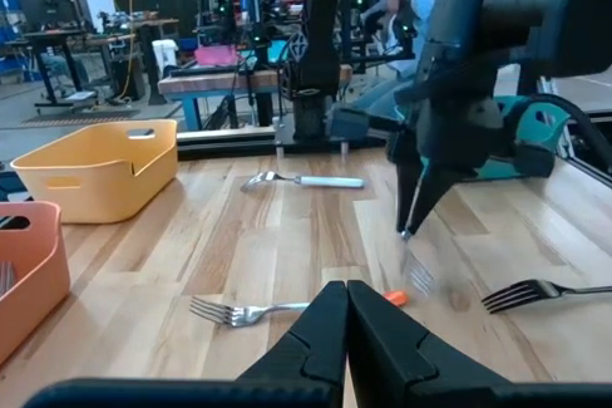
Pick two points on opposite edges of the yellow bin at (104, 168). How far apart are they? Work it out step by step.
Physical span ≈ 19.1 cm
Edge pixels: (24, 183), (177, 164)
Apparent span = √((177 − 24)² + (183 − 164)²) = 154 px
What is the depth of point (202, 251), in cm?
42.4
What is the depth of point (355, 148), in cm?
68.4
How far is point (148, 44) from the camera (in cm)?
517.2
